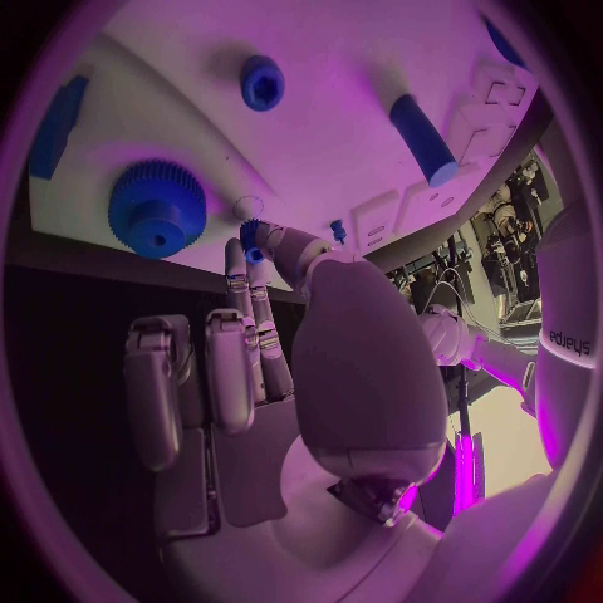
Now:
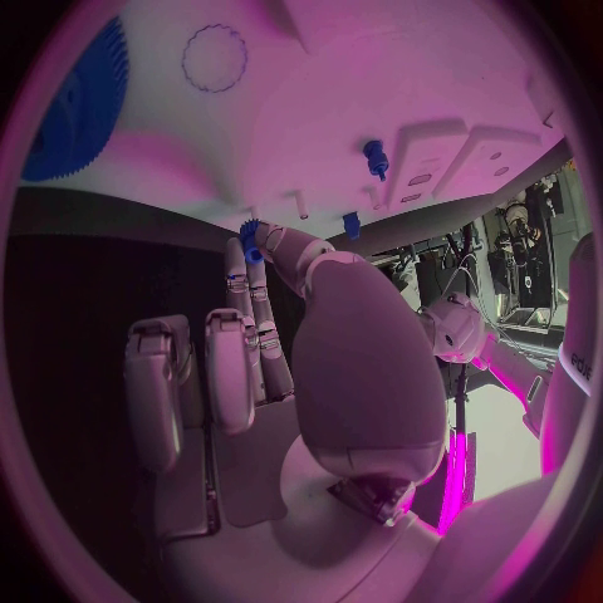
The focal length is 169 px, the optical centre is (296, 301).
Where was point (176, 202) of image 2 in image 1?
[216, 268]
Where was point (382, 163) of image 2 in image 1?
[342, 234]
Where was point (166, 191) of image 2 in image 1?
[211, 262]
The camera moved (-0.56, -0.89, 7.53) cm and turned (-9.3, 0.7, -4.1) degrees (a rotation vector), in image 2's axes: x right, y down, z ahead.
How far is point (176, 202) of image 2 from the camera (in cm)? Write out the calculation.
In image 1: (216, 268)
Lens distortion: too large to triangulate
Depth ≈ 9.4 cm
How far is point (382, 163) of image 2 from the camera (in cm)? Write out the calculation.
In image 1: (342, 234)
Lens distortion: too large to triangulate
Depth ≈ 9.2 cm
